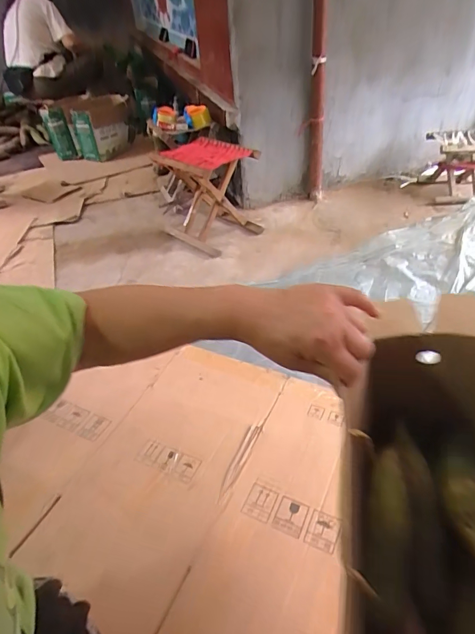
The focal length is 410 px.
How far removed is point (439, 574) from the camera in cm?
44.3

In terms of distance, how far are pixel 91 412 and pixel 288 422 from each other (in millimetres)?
481

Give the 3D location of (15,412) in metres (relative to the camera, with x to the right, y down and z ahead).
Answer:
(-0.163, 0.070, 0.303)

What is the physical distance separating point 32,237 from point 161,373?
122.9 centimetres

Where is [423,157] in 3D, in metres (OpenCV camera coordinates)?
(0.912, -0.779, 2.022)

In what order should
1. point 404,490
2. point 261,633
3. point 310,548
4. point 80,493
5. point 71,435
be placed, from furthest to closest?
point 71,435 > point 80,493 > point 310,548 > point 261,633 > point 404,490

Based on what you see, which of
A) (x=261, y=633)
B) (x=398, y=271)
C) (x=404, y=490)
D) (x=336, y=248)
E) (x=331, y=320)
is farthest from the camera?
(x=336, y=248)

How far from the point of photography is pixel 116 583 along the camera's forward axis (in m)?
0.71

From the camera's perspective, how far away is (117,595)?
2.287ft

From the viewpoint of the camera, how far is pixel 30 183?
7.750 feet

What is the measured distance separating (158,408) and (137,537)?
0.953 ft

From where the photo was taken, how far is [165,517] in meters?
0.78

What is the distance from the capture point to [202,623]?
2.172 ft

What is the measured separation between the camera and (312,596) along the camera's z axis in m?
0.68

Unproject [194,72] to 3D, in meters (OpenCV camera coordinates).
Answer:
(-0.220, -1.254, 2.114)

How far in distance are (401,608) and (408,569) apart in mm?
41

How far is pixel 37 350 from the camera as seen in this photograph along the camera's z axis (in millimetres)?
326

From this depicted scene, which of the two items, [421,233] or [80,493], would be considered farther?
[421,233]

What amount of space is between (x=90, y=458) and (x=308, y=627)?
0.54 metres

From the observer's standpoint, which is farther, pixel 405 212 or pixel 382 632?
pixel 405 212

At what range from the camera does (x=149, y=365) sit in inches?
42.46

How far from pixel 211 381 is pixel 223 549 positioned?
381 mm

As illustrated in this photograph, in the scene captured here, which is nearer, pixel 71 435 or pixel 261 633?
pixel 261 633
